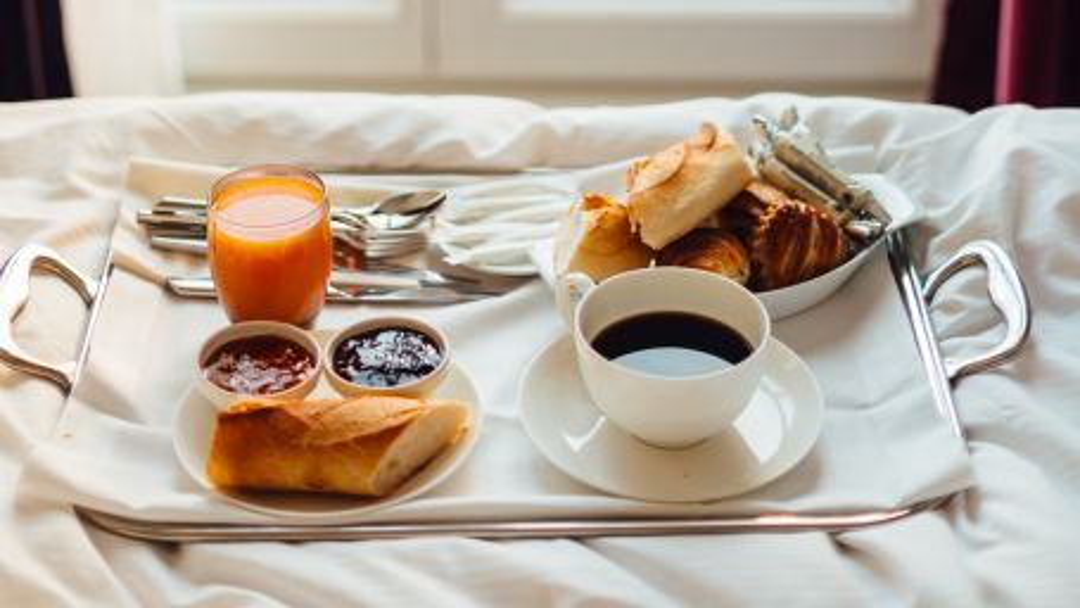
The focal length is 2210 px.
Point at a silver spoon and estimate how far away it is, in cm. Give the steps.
Position in the image: (376, 210)
Edge pixels: (155, 205), (445, 200)
Size in the image = sqrt((445 - 155)^2 + (205 - 200)^2) = 290 px
True size: about 17.6 cm
Distance from the camera = focal length * true size / size in the image = 2210 * 17.6 / 290 = 134.1 cm
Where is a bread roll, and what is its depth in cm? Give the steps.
Position in the image: (331, 442)
Edge pixels: (210, 454), (461, 431)
Size in the image = sqrt((461 - 210)^2 + (454 - 431)^2) = 252 px
True size: about 12.7 cm
Distance from the camera = focal length * true size / size in the image = 2210 * 12.7 / 252 = 111.4 cm
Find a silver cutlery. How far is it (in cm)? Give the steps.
Position in the image: (364, 290)
Edge pixels: (167, 286), (506, 290)
Size in the image = sqrt((506 - 167)^2 + (290 - 286)^2) = 339 px
True size: about 19.7 cm
Distance from the camera = focal length * true size / size in the image = 2210 * 19.7 / 339 = 128.4 cm
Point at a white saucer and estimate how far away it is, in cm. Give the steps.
Position in the image: (319, 504)
Edge pixels: (183, 466), (471, 450)
Size in the image = sqrt((471 - 183)^2 + (466 - 450)^2) = 288 px
True size: about 14.9 cm
Distance from the camera = focal length * true size / size in the image = 2210 * 14.9 / 288 = 114.3 cm
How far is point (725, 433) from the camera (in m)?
1.162
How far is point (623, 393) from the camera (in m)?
1.123
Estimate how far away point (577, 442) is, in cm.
115.9
